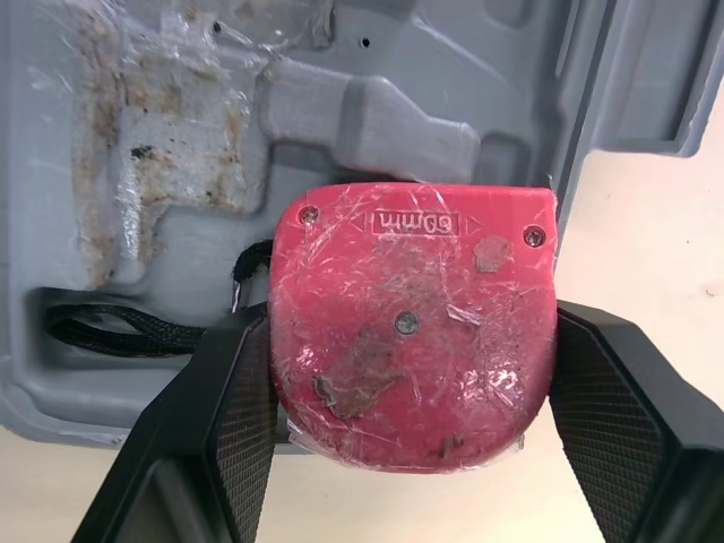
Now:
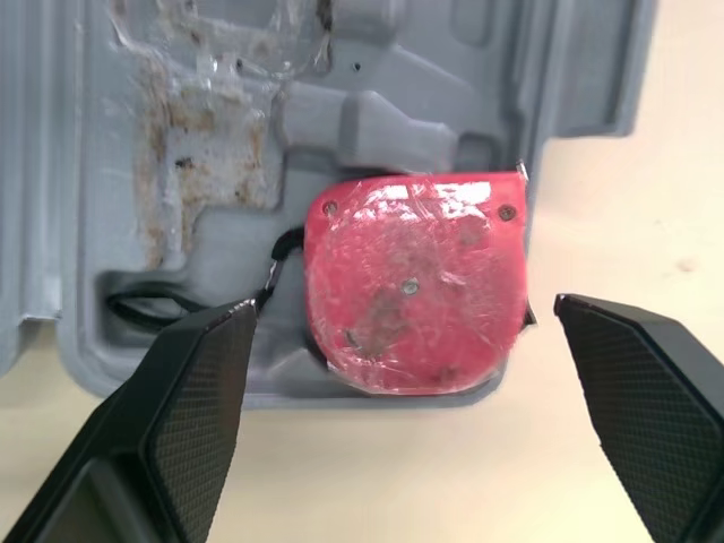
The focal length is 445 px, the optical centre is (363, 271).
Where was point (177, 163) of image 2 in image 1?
[133, 152]
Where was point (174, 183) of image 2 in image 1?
[130, 177]
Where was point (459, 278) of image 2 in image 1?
[472, 316]
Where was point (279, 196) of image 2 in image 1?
[262, 198]
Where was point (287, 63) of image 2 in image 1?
[279, 32]
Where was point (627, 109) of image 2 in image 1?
[694, 122]
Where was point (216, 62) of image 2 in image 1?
[187, 25]
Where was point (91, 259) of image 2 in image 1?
[17, 273]
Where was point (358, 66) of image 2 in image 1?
[366, 41]
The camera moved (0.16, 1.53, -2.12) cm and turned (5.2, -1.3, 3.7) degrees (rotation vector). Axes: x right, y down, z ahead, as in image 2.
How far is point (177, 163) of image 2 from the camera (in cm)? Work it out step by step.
In image 1: (133, 152)
Lens distortion: small
Corrected for the turn = (133, 152) rotated by (-5.2, 1.3, -3.7) degrees = (144, 210)
Shift in y = 210 - 163 = 47 px
Pixels from centre = 210 - 271 = -61 px
Depth = (focal length · move down - pixels from centre · move ahead) / shift = (445 · 1.53 - (-61) · (-2.12)) / 47 = (680.85 - 129.32) / 47 = 551.53 / 47 = 11.7 cm
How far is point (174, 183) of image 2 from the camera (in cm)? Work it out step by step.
In image 1: (130, 177)
Lens distortion: small
Corrected for the turn = (130, 177) rotated by (-5.2, 1.3, -3.7) degrees = (142, 234)
Shift in y = 234 - 183 = 51 px
Pixels from centre = 234 - 271 = -37 px
Depth = (focal length · move down - pixels from centre · move ahead) / shift = (445 · 1.53 - (-37) · (-2.12)) / 51 = (680.85 - 78.44) / 51 = 602.41 / 51 = 11.8 cm
